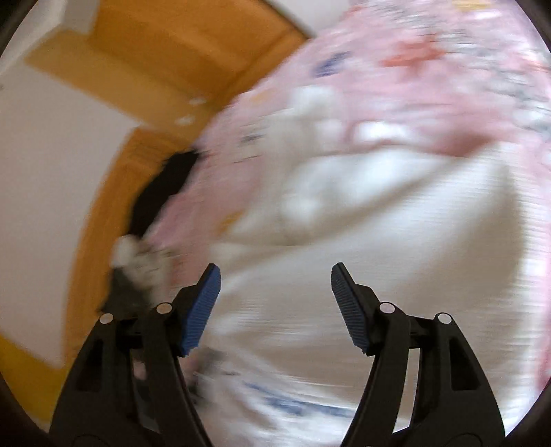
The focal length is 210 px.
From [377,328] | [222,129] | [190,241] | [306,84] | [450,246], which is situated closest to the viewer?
[377,328]

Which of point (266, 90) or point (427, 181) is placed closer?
point (427, 181)

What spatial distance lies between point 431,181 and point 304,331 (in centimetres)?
22.4

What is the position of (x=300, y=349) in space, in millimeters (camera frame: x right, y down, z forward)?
(30, 165, 221)

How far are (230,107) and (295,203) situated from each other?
3.548ft

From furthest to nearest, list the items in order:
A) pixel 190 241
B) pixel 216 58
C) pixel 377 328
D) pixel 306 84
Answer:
pixel 216 58 → pixel 190 241 → pixel 306 84 → pixel 377 328

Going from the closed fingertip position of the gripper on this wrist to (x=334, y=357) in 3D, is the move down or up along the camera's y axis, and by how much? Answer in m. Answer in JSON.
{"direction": "down", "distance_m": 0.119}

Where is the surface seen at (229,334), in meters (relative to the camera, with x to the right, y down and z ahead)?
(-0.084, 0.219, 0.337)

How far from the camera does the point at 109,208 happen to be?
1.038 m

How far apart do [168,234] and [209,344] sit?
656mm

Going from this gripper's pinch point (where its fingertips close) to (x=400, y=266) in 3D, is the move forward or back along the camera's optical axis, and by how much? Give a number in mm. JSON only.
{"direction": "forward", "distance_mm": 51}

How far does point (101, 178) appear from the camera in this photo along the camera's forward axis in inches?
41.71

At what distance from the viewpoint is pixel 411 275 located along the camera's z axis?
16.8 centimetres

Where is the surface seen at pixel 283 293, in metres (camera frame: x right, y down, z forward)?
(0.011, 0.110, 0.283)

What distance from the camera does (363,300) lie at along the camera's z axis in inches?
3.20

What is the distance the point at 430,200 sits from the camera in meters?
0.173

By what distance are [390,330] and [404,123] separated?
294mm

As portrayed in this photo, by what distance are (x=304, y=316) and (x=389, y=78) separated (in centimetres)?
42.4

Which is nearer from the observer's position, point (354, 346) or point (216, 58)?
point (354, 346)

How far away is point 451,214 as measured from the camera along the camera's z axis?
0.494 feet

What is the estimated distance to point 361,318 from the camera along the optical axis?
7.3 centimetres

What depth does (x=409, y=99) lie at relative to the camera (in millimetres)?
252

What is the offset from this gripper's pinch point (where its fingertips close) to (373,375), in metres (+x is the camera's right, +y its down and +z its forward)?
(0.028, 0.012, -0.084)

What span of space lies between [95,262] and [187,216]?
0.747 m

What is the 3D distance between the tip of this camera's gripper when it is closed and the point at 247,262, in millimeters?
259

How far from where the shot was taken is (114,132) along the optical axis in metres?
1.160

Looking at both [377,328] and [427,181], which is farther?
[427,181]
